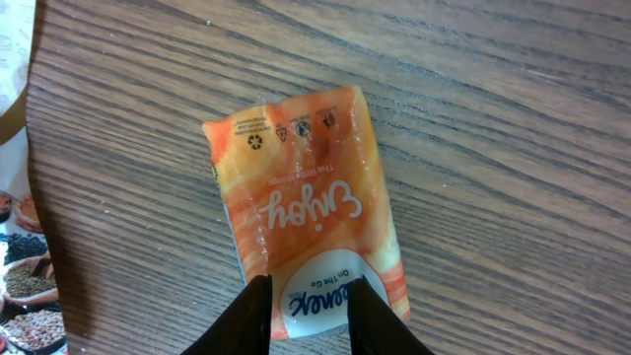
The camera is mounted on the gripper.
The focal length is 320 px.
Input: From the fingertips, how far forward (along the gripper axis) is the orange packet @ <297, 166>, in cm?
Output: 1.2
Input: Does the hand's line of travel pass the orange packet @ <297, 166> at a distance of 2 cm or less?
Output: No
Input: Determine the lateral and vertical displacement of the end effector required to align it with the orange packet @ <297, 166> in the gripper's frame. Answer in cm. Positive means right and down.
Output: [-0.4, -3.6]
